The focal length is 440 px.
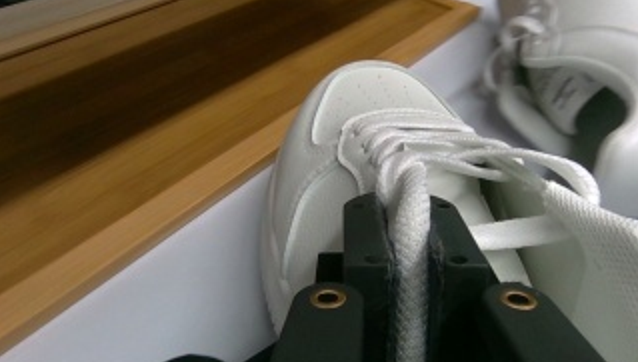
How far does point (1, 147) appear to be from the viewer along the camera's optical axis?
271mm

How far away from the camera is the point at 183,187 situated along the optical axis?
24.8cm

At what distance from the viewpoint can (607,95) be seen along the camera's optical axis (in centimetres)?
24.6

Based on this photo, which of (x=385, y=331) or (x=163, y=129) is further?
(x=163, y=129)

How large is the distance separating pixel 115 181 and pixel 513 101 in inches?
10.13

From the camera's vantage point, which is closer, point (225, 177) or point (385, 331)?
point (385, 331)

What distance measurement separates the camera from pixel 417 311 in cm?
8.5

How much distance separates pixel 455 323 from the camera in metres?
0.077

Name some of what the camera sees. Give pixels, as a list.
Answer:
- woven flat lace (413,209)

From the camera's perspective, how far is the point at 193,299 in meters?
0.211

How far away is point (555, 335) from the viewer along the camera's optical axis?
0.059m

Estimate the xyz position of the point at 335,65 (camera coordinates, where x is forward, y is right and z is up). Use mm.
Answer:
(345, 13, 91)

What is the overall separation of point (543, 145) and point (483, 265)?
242 mm

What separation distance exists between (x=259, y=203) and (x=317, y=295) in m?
0.183

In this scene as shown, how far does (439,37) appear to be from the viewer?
380 millimetres

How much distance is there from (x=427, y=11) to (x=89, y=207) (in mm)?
336

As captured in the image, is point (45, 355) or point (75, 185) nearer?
point (45, 355)

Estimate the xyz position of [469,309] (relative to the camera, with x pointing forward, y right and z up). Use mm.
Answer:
(76, 27, -23)
